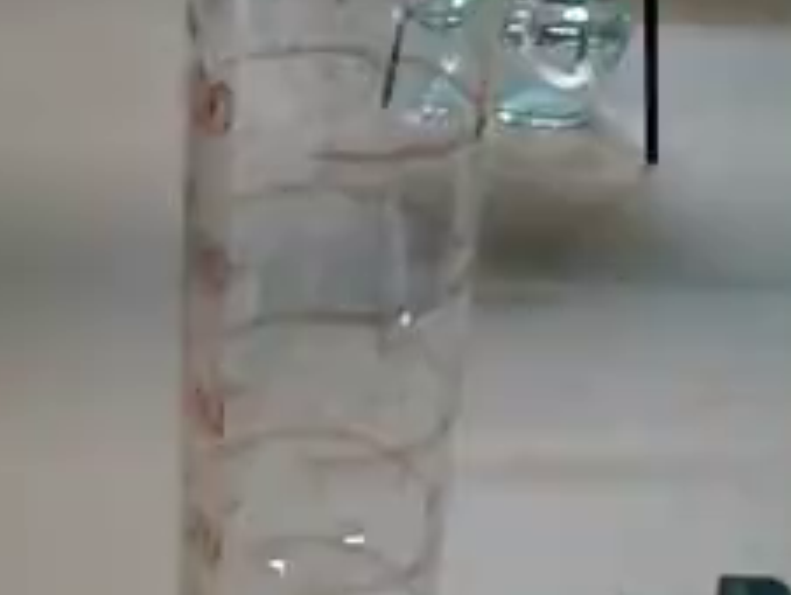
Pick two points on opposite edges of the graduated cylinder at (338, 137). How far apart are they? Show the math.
Physical size: about 3.1 cm
Opposite edges: (188, 134), (485, 141)
Size in pixels = sqrt((485 - 188)^2 + (141 - 134)^2) = 297 px
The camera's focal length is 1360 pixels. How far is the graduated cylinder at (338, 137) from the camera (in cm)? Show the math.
Depth = focal length * physical size / size in pixels = 1360 * 3.1 / 297 = 14.2 cm
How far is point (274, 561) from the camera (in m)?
0.16
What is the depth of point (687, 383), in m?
0.43
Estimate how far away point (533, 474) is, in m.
0.38
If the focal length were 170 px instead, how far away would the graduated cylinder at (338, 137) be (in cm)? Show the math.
Depth = focal length * physical size / size in pixels = 170 * 3.1 / 297 = 1.8 cm
